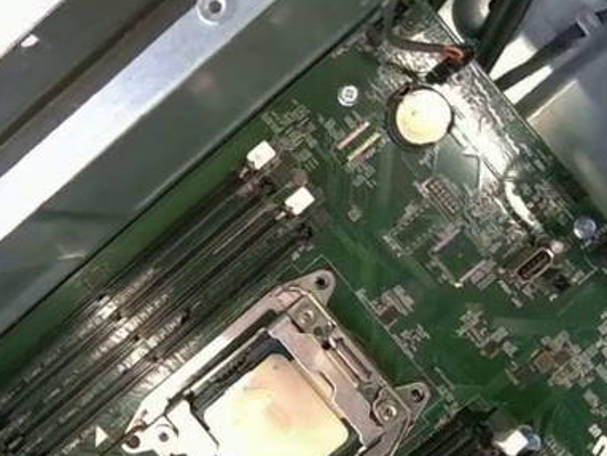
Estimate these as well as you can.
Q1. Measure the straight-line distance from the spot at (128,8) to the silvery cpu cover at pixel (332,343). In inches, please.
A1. 6.6

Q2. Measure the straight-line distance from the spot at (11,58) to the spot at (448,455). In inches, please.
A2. 8.4

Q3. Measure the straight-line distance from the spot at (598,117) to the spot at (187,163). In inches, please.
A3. 6.4

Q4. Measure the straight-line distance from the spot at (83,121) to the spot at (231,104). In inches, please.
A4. 4.5

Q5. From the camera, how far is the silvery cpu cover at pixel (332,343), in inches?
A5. 9.2

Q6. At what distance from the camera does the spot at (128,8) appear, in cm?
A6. 8.5

